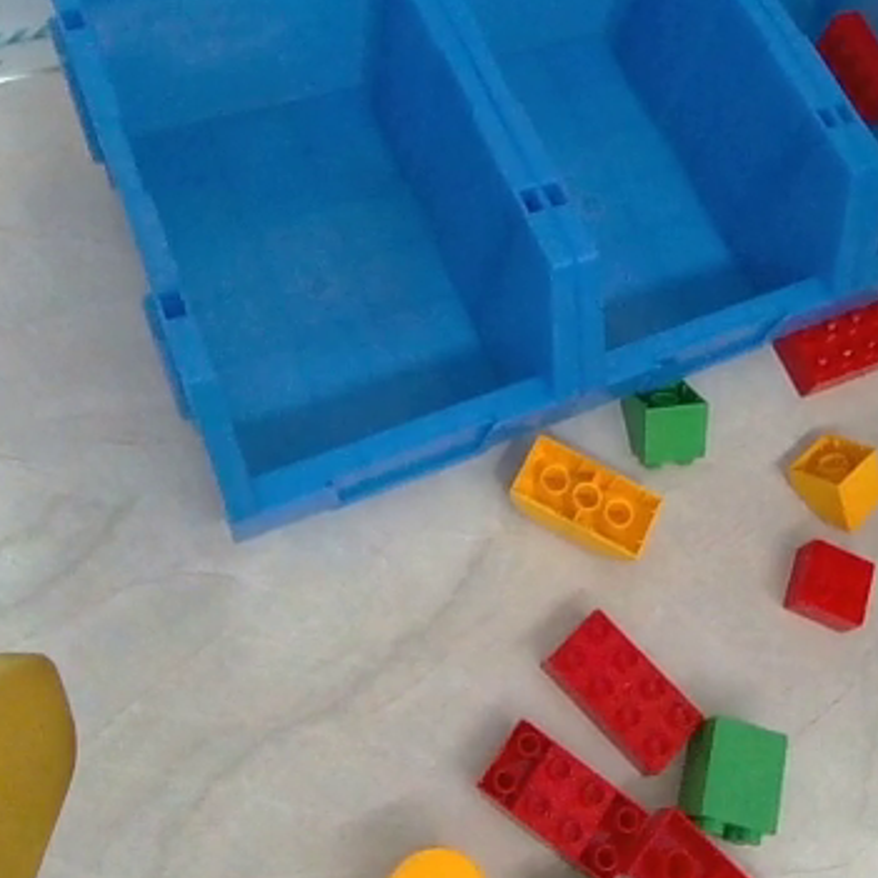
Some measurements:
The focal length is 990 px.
Input: Suppose someone rolled the small green brick at x=734, y=769 directly at the yellow brick at x=569, y=491. Would it head toward the right or left of the photo?
Output: Left.
Input: In OpenGL-style texture coordinates with v = 0 at the bottom of the image, which has the greater v, the yellow brick at x=569, y=491 or the small green brick at x=734, y=769?
Output: The yellow brick.
Input: Which of the blue tray at x=474, y=166 or the small green brick at x=734, y=769 would a compact lightbox more easily hold for photographing?
Output: The small green brick.
Input: Claim one: the yellow brick at x=569, y=491 is longer than the blue tray at x=474, y=166. Claim two: the yellow brick at x=569, y=491 is shorter than the blue tray at x=474, y=166. Which one can be rejected, claim one or claim two?
Output: Claim one.
Input: If the camera were pointing due north, would the yellow brick at x=569, y=491 be east or west of the small green brick at x=734, y=769?
Output: West.
